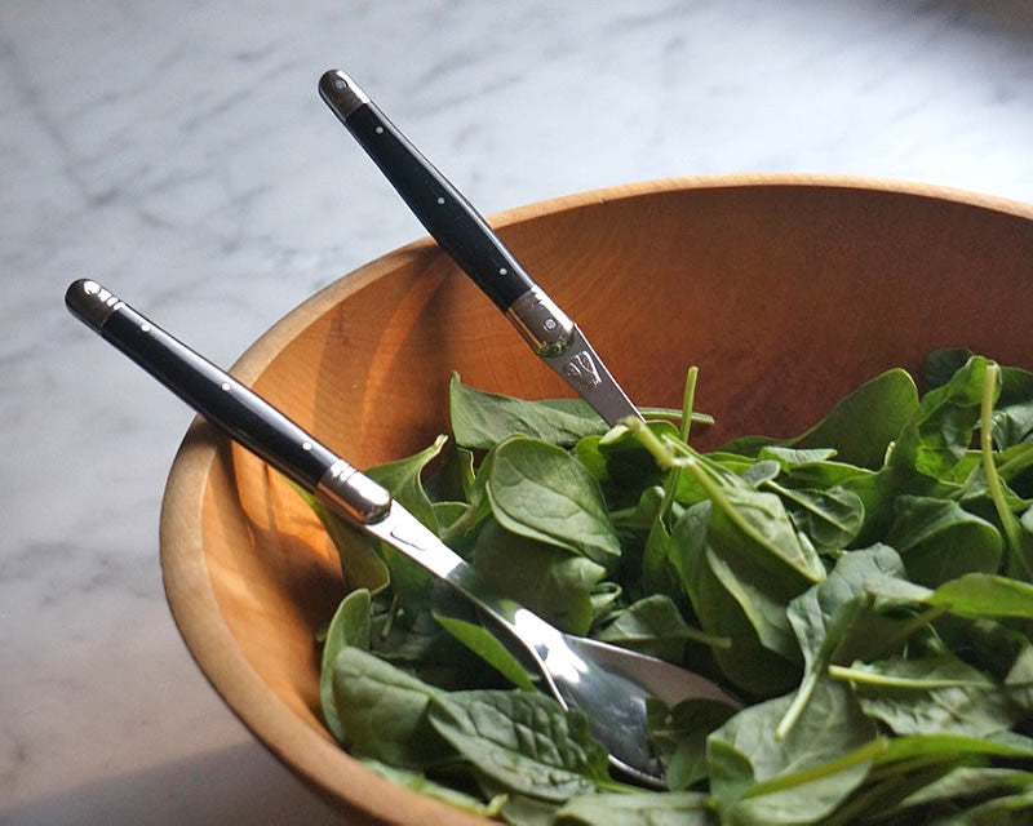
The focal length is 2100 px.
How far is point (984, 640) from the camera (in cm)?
54.5
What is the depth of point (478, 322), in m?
0.65
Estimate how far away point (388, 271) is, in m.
0.63
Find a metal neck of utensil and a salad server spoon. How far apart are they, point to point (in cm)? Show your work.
Metal neck of utensil: pixel (354, 493), depth ≈ 56.2 cm
Salad server spoon: pixel (390, 522), depth ≈ 56.9 cm
Gap across the image ≈ 1.2 cm
Depth gap = 56.9 − 56.2 = 0.7 cm
Total distance = √(gap across the image² + depth gap²) = √(1.2² + 0.7²) = 1.4 cm
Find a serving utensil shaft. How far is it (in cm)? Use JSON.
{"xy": [477, 248], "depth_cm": 62.2}
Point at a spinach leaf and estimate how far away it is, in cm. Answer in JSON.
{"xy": [842, 620], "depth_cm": 53.5}
